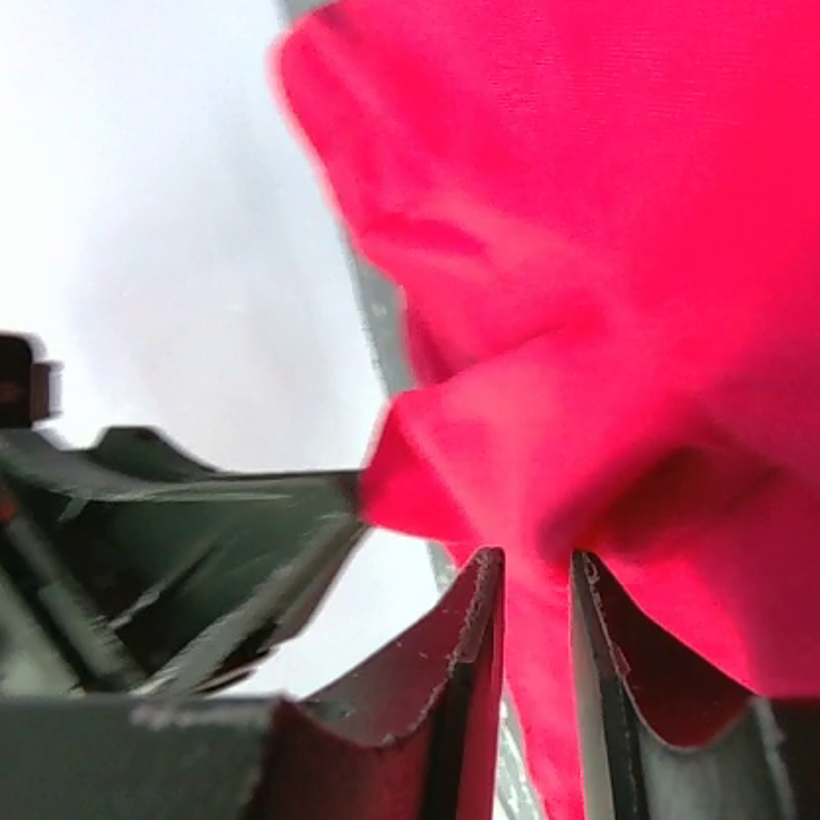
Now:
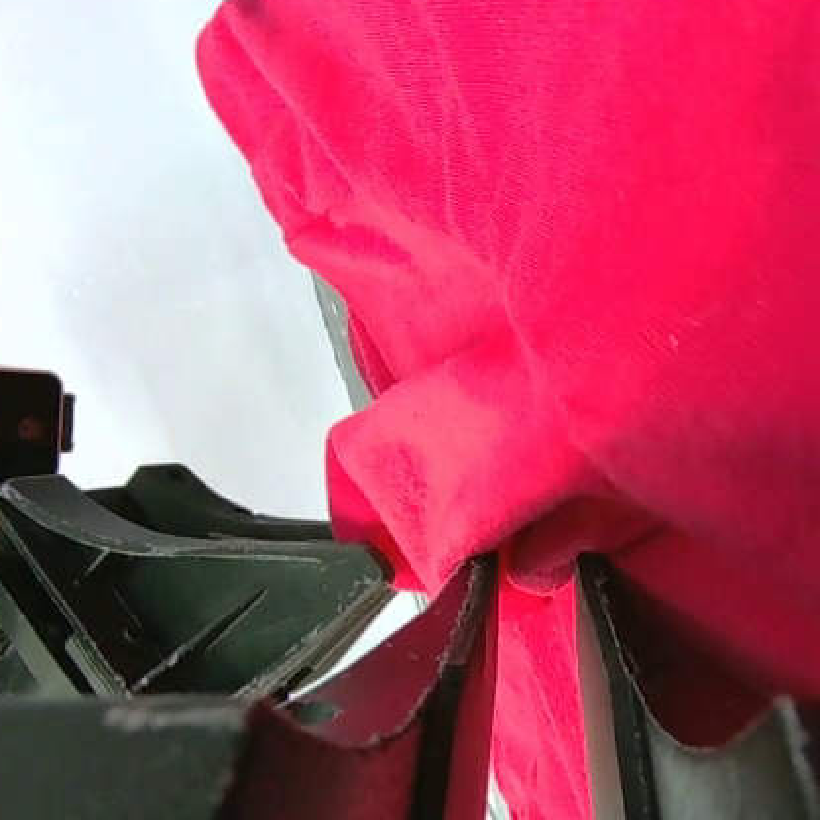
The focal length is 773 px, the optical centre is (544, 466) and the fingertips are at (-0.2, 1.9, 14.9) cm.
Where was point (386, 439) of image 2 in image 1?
[457, 417]
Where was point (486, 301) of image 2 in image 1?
[572, 283]
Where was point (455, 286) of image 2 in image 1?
[536, 271]
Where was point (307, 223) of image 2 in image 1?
[378, 220]
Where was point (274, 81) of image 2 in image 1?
[357, 89]
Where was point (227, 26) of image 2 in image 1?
[307, 39]
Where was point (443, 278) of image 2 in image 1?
[523, 265]
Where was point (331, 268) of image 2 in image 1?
[398, 263]
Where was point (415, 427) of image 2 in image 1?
[489, 405]
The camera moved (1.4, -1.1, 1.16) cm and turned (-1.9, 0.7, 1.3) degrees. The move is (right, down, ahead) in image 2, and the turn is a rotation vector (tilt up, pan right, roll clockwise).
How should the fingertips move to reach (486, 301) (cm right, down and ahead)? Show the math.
Same point in image 1: (572, 283)
Lens distortion: small
Corrected for the turn = (572, 283) rotated by (1.9, -0.7, -1.3) degrees = (558, 255)
Shift in x = 558 − 486 = 72 px
Pixels from centre = 558 − 544 = 14 px
Depth = (focal length × move right − pixels from centre × move ahead) / shift = (773 × 1.4 − 14 × 1.16) / 72 = (1082.2 − 16.24) / 72 = 1065.96 / 72 = 14.8 cm
Right of the camera = (x − centre x) × depth / focal length = (486 − 544) × 14.8 / 773 = -1.1 cm
Down from the camera = (y − centre y) × depth / focal length = (301 − 466) × 14.8 / 773 = -3.2 cm
From the fingertips = (right, down, depth) − fingertips = (-1.1, -3.2, 14.8) − (-0.2, 1.9, 14.9) = (-0.9, -5.1, -0.1) cm
Between the fingers? no
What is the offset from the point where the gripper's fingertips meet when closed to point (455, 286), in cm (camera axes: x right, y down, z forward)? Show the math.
Same point in image 1: (536, 271)
Lens distortion: small
Corrected for the turn = (536, 271) rotated by (1.9, -0.7, -1.3) degrees = (522, 244)
Shift in x = 522 − 455 = 67 px
Pixels from centre = 522 − 544 = -22 px
Depth = (focal length × move right − pixels from centre × move ahead) / shift = (773 × 1.4 − (-22) × 1.16) / 67 = (1082.2 − (-25.52)) / 67 = 1107.72 / 67 = 16.5 cm
Right of the camera = (x − centre x) × depth / focal length = (455 − 544) × 16.5 / 773 = -1.9 cm
Down from the camera = (y − centre y) × depth / focal length = (286 − 466) × 16.5 / 773 = -3.8 cm
From the fingertips = (right, down, depth) − fingertips = (-1.9, -3.8, 16.5) − (-0.2, 1.9, 14.9) = (-1.7, -5.7, 1.6) cm
Between the fingers? no
